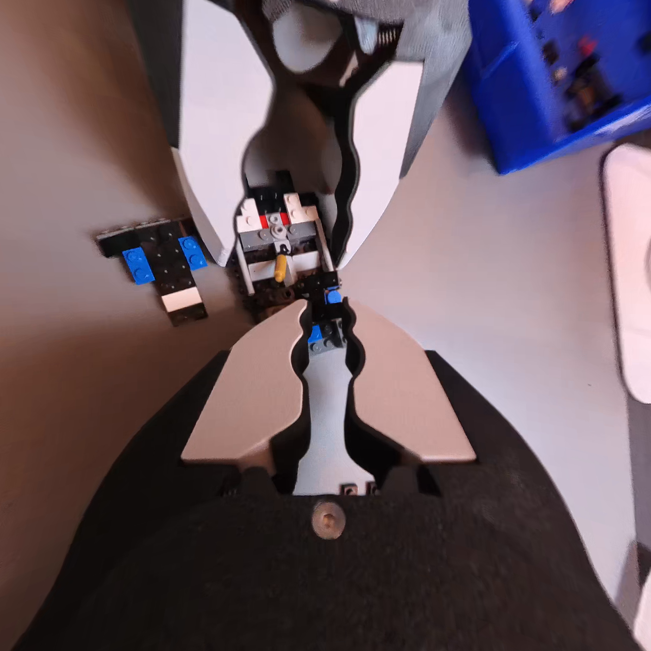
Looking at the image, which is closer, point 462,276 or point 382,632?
point 382,632

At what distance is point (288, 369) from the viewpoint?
0.286 feet

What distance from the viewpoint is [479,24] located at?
0.169 m

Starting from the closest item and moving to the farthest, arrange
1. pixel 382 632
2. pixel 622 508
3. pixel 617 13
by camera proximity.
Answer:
pixel 382 632, pixel 622 508, pixel 617 13

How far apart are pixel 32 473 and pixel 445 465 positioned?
0.165 m

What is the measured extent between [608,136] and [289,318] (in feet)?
0.912

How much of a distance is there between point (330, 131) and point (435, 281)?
11.6 cm

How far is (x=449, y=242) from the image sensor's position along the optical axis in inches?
7.67

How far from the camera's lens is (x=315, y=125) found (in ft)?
0.563

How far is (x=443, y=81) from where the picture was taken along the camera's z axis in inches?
4.15

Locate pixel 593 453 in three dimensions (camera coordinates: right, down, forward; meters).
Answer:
(0.209, 0.099, 0.220)

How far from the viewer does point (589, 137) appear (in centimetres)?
16.3

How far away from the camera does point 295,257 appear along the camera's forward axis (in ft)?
0.505

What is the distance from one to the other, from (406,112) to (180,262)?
0.389 ft

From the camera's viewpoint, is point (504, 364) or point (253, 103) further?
point (504, 364)

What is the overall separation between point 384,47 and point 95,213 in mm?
144

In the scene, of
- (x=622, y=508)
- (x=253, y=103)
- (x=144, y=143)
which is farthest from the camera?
(x=622, y=508)

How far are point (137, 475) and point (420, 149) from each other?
0.228 meters

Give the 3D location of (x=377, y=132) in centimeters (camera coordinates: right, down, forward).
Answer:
(2.1, -7.8, 11.2)

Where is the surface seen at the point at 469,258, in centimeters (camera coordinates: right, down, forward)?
(10.2, -4.8, 19.9)

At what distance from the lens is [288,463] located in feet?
0.250

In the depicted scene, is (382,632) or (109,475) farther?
(109,475)

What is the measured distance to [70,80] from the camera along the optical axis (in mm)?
137
